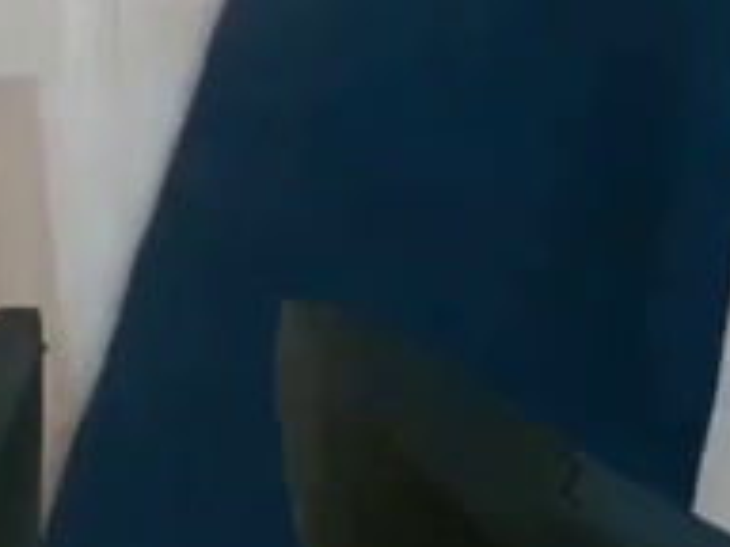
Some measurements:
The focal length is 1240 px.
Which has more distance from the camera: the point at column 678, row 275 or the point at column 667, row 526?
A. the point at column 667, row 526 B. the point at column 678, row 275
B. the point at column 678, row 275
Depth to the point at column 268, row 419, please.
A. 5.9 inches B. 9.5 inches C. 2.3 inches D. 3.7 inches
B. 9.5 inches
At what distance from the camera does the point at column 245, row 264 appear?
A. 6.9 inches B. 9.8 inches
B. 9.8 inches
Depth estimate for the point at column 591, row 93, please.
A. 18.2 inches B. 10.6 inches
B. 10.6 inches
